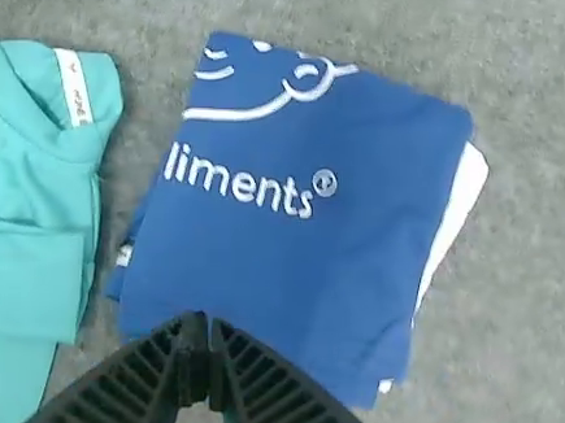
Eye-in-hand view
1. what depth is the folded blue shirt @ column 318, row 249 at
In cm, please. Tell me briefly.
Roughly 29.6cm.
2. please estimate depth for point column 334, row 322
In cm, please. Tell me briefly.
About 28.9cm.
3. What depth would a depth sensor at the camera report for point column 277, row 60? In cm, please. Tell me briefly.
Its depth is about 31.0cm.
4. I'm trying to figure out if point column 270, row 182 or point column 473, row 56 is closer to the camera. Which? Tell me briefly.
Should be point column 270, row 182.
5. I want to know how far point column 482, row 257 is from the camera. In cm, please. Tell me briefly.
The depth is 38.0cm.
